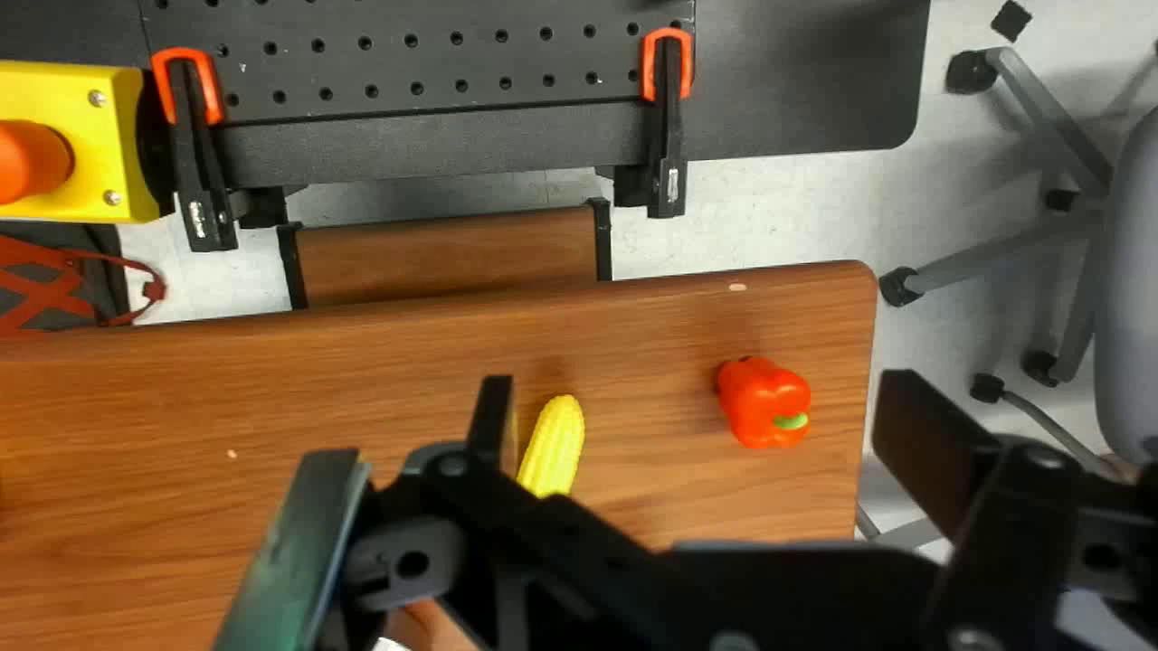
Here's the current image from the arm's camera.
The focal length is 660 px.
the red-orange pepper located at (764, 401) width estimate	5.4 cm
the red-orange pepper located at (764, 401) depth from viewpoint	38.2 cm
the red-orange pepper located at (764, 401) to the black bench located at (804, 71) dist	22.3 cm
